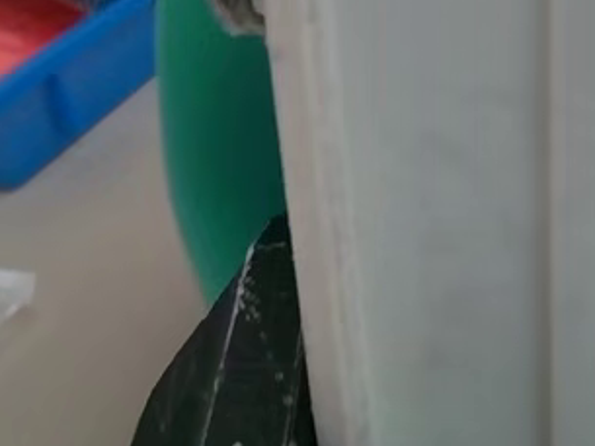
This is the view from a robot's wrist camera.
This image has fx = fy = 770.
Estimate, in the real 3D scene, the distance from the spot at pixel 447,258 to the spot at pixel 492,300.

0.5 cm

How far is the spot at pixel 2,148 from me, looking through this camera?

44.9 cm

Please tell me the depth of the spot at pixel 447,258 as seen from the camera.

5.6 cm

Distance to the spot at pixel 45,306 exceeds distance to the spot at pixel 490,160 by how much?

32.0 cm

closer to camera: the spot at pixel 0,335 or the spot at pixel 492,300?

the spot at pixel 492,300

The spot at pixel 293,69 is how far from the camera?

5.8 cm

